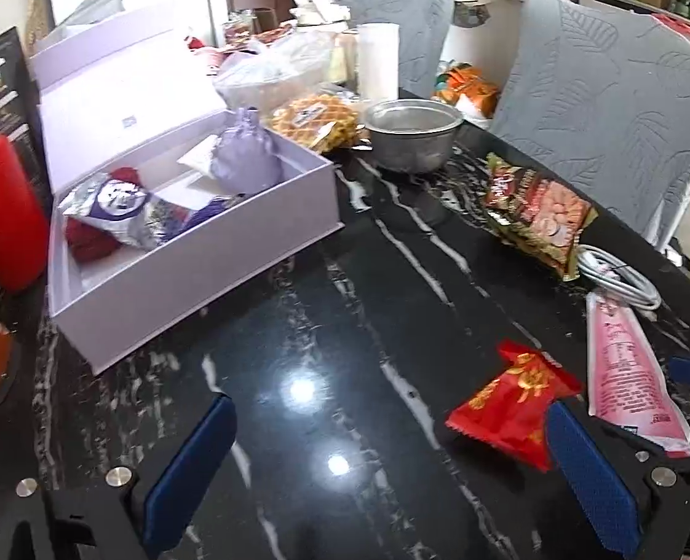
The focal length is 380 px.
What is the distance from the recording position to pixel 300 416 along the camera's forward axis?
0.626 ft

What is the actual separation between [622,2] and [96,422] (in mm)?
1916

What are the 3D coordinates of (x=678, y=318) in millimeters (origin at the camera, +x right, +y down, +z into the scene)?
(244, 28, 198)

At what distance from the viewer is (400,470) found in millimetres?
164

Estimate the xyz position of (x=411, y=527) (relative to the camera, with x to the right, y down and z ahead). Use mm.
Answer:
(27, 113, 143)

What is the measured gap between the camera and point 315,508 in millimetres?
154

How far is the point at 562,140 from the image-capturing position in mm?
521

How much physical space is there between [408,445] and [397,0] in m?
0.897

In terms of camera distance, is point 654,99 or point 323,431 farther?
point 654,99

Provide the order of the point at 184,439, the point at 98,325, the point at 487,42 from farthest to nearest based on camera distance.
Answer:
the point at 487,42, the point at 98,325, the point at 184,439

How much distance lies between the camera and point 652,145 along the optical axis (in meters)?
0.386

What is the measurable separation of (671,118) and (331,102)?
1.561 feet

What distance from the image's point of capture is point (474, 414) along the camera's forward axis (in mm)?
159

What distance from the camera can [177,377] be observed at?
214mm

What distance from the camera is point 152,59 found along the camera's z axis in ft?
1.314

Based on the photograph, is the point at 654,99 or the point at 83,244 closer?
the point at 83,244

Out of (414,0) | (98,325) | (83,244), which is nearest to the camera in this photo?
(98,325)

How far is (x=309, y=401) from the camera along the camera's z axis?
0.197m

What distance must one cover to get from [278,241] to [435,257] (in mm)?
113

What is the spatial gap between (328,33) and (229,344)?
0.403 m

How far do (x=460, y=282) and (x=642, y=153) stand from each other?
42.7 centimetres

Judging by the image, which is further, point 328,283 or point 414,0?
point 414,0

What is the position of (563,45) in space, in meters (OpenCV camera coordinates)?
(0.365, -0.415, 0.482)
